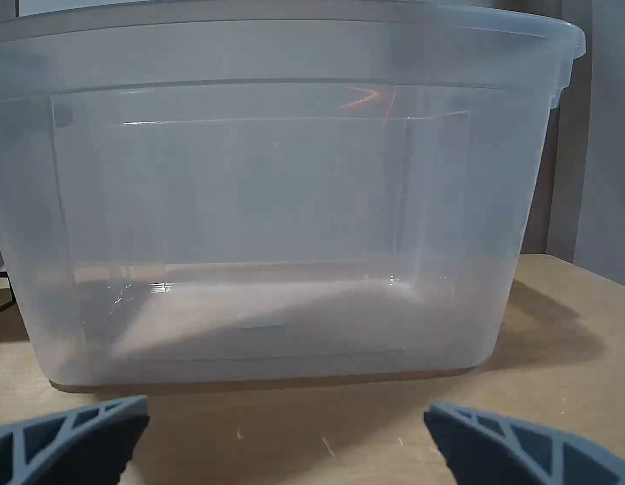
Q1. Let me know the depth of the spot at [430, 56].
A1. about 22.2 cm

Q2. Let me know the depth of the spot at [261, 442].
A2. about 22.0 cm

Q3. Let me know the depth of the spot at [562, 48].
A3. about 22.7 cm

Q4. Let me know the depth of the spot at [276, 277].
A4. about 25.6 cm

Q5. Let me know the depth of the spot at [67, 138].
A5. about 21.7 cm

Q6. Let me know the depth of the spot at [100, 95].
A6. about 21.2 cm

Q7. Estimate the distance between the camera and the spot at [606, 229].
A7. about 162.5 cm

